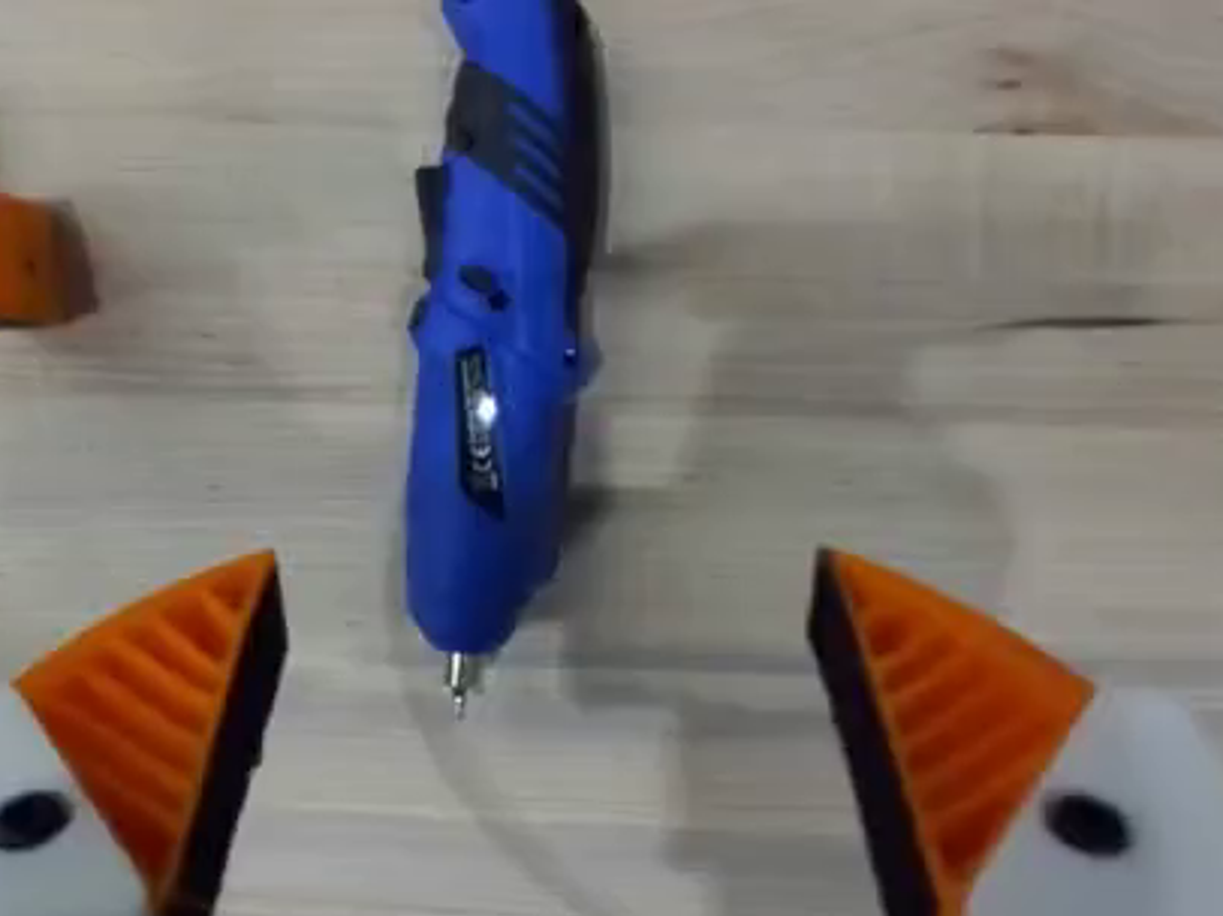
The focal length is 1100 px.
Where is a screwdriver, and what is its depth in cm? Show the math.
Location: (501, 302)
Edges: (415, 351), (590, 358)
Apparent span = √((590 − 415)² + (358 − 351)²) = 175 px
Physical span ≈ 5.3 cm
Depth = focal length × physical span ÷ apparent span = 1100 × 5.3 ÷ 175 = 33.3 cm
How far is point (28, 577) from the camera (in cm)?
38.7
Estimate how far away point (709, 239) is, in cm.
35.9
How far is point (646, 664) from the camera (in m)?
0.38
